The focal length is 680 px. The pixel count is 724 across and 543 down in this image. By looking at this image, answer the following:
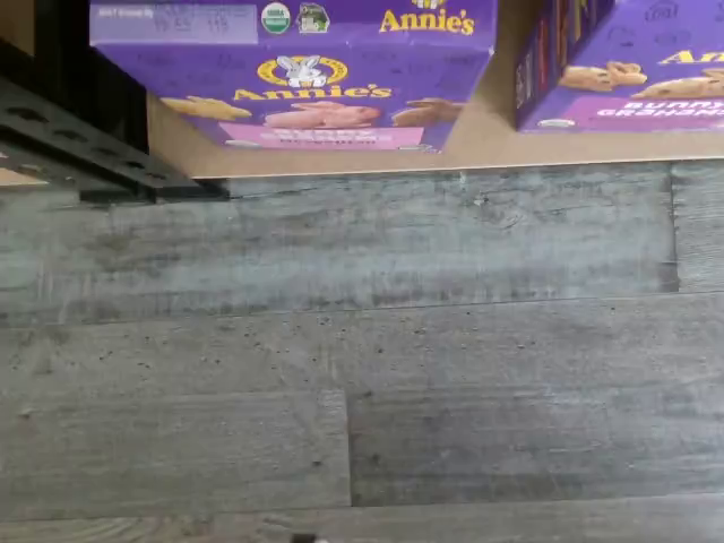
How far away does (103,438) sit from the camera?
50.6 cm

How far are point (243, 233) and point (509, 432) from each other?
0.243 m

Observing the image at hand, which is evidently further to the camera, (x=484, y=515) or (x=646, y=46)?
(x=484, y=515)

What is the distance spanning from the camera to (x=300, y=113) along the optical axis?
317 millimetres

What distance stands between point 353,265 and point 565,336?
16.2cm

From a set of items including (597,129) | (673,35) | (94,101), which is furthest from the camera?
(597,129)

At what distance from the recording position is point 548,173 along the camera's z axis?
1.629ft

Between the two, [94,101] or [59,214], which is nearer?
[94,101]

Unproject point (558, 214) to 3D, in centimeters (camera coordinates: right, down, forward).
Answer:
(13.5, -5.0, 49.5)

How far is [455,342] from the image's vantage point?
496mm

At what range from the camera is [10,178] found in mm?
437

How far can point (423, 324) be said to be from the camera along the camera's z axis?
0.497 meters

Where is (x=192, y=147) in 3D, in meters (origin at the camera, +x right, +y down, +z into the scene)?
(-0.113, -0.086, 0.433)

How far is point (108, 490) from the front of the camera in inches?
19.88

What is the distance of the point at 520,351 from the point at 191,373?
0.242 metres

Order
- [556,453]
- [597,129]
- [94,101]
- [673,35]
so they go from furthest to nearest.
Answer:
[556,453] > [597,129] > [94,101] > [673,35]

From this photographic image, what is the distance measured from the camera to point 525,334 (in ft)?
1.620

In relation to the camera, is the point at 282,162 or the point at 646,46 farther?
the point at 282,162

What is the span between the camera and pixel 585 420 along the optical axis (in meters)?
0.490

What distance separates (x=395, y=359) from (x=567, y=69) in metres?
0.255

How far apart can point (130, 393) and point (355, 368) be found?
0.550ft

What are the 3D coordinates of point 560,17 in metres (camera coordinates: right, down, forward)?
(0.086, -0.121, 0.312)

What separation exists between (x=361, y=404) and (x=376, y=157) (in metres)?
0.182
